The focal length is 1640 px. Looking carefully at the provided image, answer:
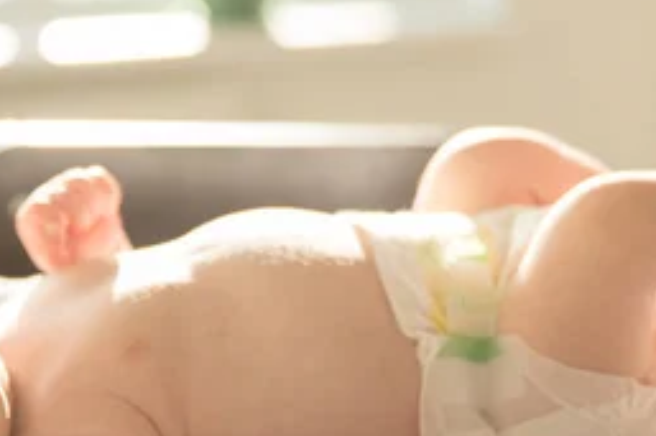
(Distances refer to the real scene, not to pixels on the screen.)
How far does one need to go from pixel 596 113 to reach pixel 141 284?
6.07 feet

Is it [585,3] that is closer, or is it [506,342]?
[506,342]

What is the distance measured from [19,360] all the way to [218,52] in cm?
139

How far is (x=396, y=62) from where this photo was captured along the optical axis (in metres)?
2.74

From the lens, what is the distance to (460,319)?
1162mm

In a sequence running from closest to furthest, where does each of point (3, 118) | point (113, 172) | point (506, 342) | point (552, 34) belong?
point (506, 342), point (113, 172), point (3, 118), point (552, 34)

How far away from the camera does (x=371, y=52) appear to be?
2.69m

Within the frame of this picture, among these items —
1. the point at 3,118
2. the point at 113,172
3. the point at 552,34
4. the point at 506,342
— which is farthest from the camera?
the point at 552,34

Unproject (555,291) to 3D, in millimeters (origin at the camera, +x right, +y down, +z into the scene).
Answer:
(154, 50, 1115)

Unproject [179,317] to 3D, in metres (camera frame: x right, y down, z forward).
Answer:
(-0.11, 0.07, 1.18)

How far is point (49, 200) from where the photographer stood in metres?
1.35

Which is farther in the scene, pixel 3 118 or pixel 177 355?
pixel 3 118

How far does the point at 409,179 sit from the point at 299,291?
0.42m

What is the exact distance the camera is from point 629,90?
9.68 feet

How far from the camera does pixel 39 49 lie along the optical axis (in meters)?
2.54

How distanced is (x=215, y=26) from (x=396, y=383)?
5.21ft

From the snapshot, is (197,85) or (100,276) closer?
(100,276)

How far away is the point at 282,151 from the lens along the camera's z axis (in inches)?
62.3

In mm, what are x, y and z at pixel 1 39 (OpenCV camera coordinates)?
(-524, -286, 2621)

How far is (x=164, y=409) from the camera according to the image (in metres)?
1.15

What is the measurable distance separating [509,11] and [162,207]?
4.56 ft

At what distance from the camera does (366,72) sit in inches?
107

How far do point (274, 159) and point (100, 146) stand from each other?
171 millimetres
